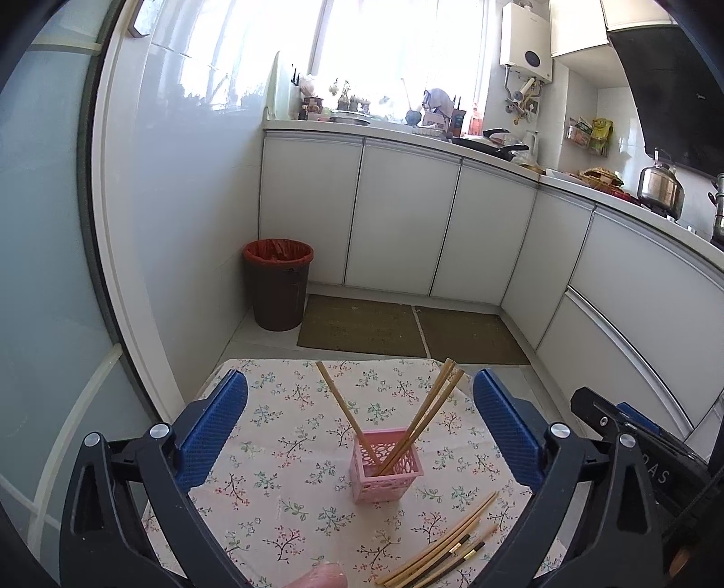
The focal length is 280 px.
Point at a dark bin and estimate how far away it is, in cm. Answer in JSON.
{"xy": [277, 284], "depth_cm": 94.4}
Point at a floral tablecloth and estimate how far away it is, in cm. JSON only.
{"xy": [280, 493], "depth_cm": 31.2}
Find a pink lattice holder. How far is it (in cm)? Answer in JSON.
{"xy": [386, 470], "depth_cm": 31.7}
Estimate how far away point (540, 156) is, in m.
1.29
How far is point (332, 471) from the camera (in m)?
0.36
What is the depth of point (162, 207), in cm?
44.8
